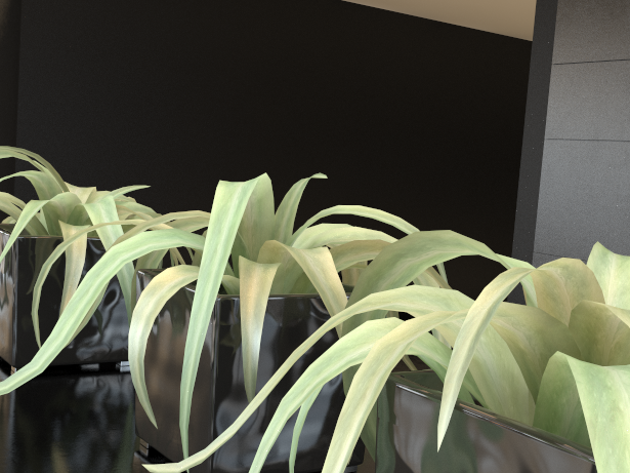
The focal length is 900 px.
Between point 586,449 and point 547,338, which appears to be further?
point 547,338

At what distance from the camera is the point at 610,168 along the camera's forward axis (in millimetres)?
3832

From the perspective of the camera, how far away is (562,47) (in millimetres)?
4077

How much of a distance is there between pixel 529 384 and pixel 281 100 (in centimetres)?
721

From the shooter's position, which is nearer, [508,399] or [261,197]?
[508,399]

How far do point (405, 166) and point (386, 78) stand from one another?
0.82 metres

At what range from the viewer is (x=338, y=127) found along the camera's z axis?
7.85 metres

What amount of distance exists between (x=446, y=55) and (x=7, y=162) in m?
6.07

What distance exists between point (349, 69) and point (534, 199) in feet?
12.8

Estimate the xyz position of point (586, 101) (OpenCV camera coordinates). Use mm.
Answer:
(1200, -598, 3951)

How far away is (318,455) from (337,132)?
7232mm

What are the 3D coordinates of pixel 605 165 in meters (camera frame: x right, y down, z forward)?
(1.26, -0.31, 3.85)

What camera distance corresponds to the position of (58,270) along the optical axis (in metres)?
0.99

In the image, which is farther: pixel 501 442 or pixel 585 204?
pixel 585 204

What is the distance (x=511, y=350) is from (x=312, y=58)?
739 centimetres

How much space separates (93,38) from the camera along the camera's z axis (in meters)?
6.65

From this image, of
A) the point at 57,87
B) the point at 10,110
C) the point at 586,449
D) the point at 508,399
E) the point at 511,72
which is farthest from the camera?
the point at 511,72

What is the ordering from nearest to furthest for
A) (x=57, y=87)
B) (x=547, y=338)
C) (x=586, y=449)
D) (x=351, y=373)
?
(x=586, y=449) → (x=547, y=338) → (x=351, y=373) → (x=57, y=87)

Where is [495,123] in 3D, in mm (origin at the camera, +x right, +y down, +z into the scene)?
(1772, -1106, 8826)

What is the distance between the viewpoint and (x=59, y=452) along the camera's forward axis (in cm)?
73

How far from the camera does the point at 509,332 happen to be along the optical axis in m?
0.40

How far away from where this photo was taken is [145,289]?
2.16ft

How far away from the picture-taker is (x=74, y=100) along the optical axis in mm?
6628
